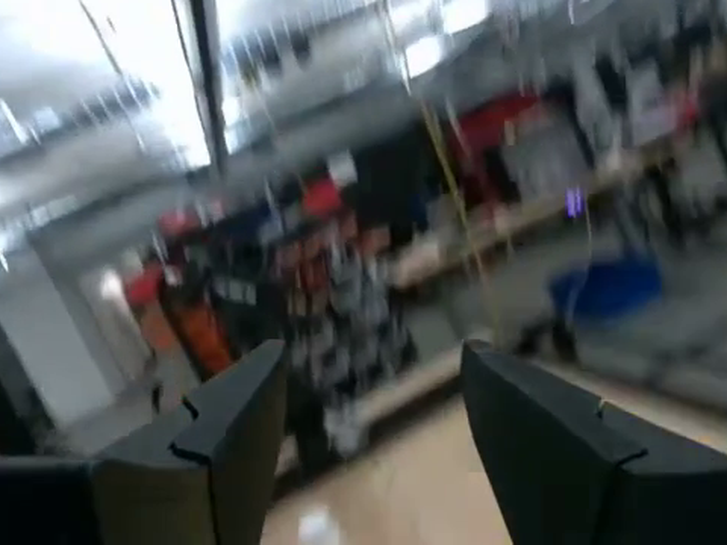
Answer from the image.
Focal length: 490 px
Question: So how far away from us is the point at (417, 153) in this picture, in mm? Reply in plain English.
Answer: In this image, the depth of the point at (417, 153) is roughly 3866 mm.

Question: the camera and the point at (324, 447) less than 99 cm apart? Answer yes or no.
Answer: Yes

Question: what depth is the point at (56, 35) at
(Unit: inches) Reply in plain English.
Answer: The point at (56, 35) appears at a camera distance of 118.1 in.

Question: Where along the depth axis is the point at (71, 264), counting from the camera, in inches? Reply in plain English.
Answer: The camera is separated from the point at (71, 264) by 160.6 in.

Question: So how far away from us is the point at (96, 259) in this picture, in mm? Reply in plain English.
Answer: Measured from the camera, the point at (96, 259) is 4109 mm away.

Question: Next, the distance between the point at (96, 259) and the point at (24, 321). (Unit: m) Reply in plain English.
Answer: A string stretched from the point at (96, 259) to the point at (24, 321) would measure 0.825 m.

